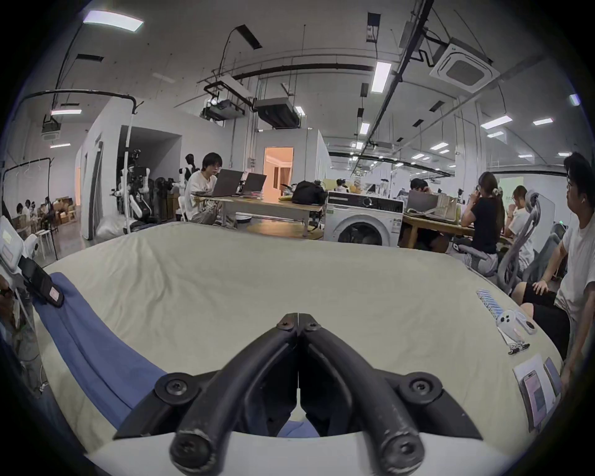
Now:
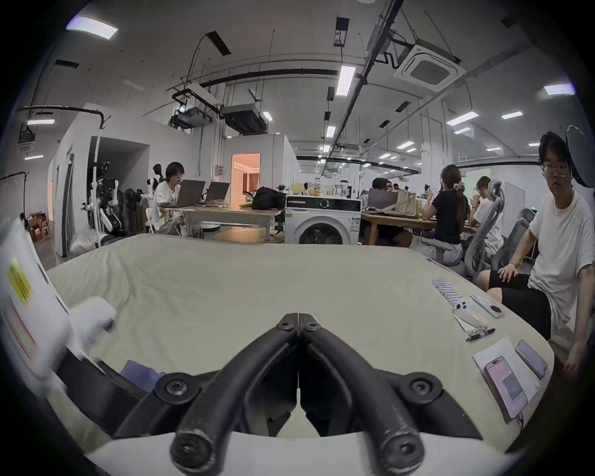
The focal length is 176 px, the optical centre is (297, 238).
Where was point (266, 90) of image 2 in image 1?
[299, 85]
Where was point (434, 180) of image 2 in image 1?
[468, 185]
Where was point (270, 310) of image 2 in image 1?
[328, 315]
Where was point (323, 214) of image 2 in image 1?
[365, 213]
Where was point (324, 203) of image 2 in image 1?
[367, 202]
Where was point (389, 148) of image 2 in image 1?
[423, 148]
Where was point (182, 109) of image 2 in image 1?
[214, 101]
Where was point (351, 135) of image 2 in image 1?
[384, 133]
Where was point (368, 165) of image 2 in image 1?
[401, 165]
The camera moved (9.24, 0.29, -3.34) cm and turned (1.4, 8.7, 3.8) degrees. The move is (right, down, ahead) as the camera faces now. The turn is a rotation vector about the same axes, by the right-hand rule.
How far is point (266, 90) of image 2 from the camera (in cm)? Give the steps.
Same point in image 1: (299, 85)
Lens distortion: too large to triangulate
Depth ≈ 501.5 cm
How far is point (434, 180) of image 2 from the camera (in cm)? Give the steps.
Same point in image 1: (468, 185)
Lens distortion: too large to triangulate
Depth ≈ 468.1 cm
